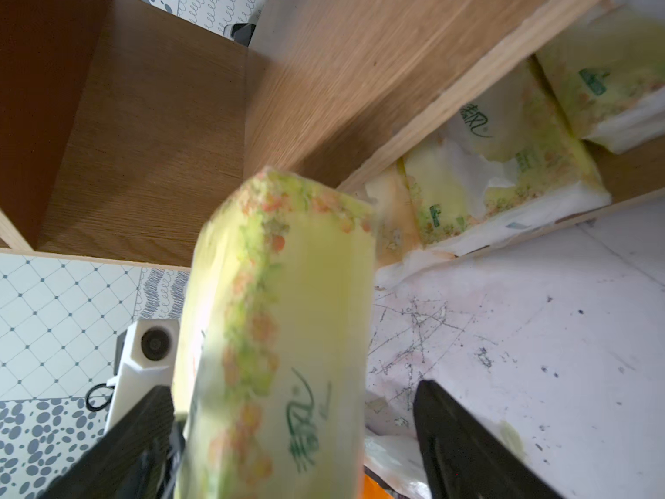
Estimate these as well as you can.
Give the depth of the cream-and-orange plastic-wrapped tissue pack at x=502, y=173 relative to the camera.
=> Approx. 16.2 cm.
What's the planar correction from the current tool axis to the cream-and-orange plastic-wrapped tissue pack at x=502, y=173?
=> Right by 11.6 cm, then up by 4.2 cm.
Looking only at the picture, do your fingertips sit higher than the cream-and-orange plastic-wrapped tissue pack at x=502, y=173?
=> No.
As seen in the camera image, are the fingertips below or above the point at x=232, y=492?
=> Above.
